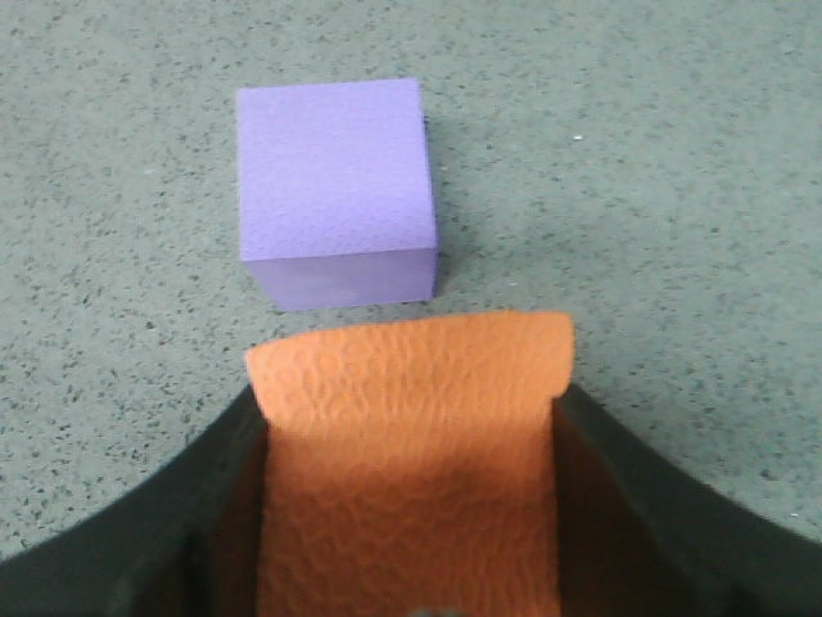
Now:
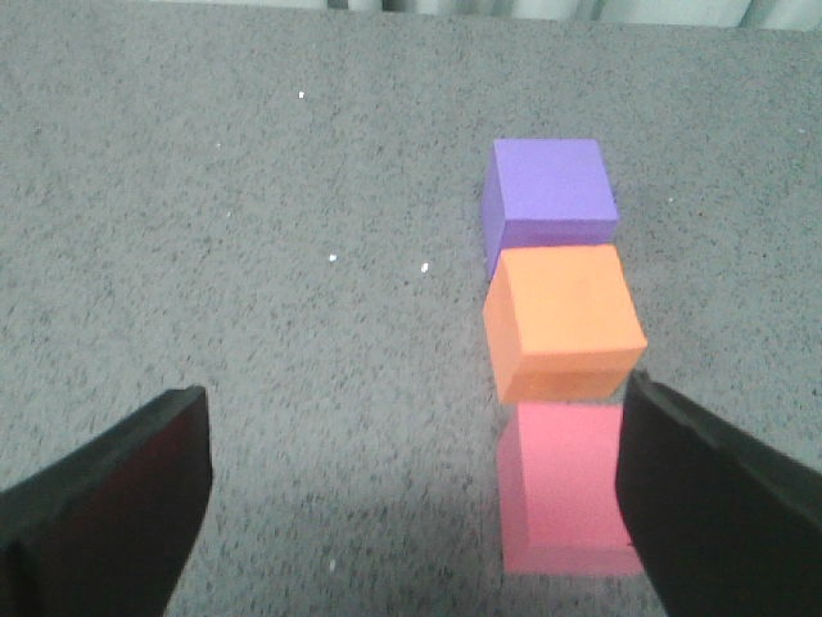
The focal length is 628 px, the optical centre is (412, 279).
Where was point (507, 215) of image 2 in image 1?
[244, 252]
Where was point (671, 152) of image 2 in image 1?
[588, 48]
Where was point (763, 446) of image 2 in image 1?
on the gripper
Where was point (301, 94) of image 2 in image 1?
out of view
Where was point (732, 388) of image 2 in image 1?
hidden
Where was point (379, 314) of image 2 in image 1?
[102, 383]
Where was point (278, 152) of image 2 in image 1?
out of view
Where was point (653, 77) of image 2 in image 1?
out of view
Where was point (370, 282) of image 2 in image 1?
[92, 326]
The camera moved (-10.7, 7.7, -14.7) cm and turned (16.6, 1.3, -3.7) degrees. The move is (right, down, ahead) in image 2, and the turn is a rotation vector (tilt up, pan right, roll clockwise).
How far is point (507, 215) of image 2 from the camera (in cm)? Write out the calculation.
Match in image 1: (244, 252)
Lens distortion: small
Without the rotation = (244, 252) rotated by (-16.6, -1.3, 3.7) degrees = (220, 426)
Shift in x = 220 − 507 = -287 px
Pixels from centre = 220 − 412 = -192 px
Depth = (focal length × move right − pixels from centre × move ahead) / shift = (628 × (-10.7) − (-192) × (-14.7)) / (-287) = (-6719.6 − 2822.4) / (-287) = -9542 / (-287) = 33.2 cm
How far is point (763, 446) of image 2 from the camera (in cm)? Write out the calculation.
Match in image 1: it moves with the camera, so can't triangulate
Depth ≈ 8.1 cm
